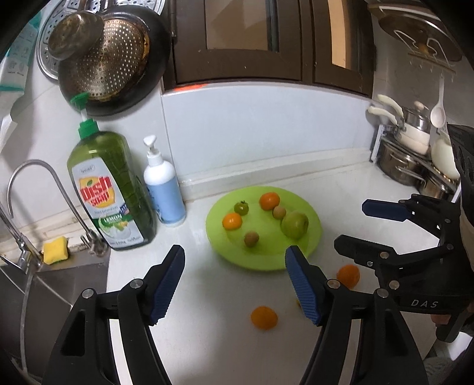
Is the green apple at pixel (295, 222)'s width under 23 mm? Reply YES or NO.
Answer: NO
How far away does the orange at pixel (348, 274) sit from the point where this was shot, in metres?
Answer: The orange at pixel (348, 274) has a depth from the camera of 0.221 m.
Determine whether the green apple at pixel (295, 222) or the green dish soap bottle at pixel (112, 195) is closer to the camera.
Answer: Measured from the camera, the closer of the green apple at pixel (295, 222) and the green dish soap bottle at pixel (112, 195) is the green dish soap bottle.
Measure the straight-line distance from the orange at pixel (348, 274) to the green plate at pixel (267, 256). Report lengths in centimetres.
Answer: The direct distance between the orange at pixel (348, 274) and the green plate at pixel (267, 256) works out to 13.9 cm.
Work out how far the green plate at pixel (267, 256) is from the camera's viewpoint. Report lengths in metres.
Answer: The camera sees the green plate at pixel (267, 256) at a depth of 0.293 m.
